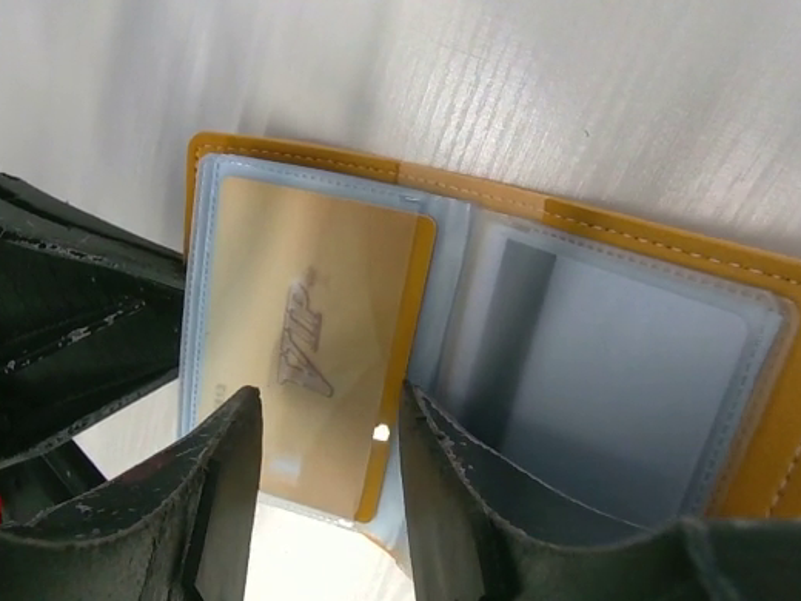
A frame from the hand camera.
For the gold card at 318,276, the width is 2.1 inches.
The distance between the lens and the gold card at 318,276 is 5.9 inches.
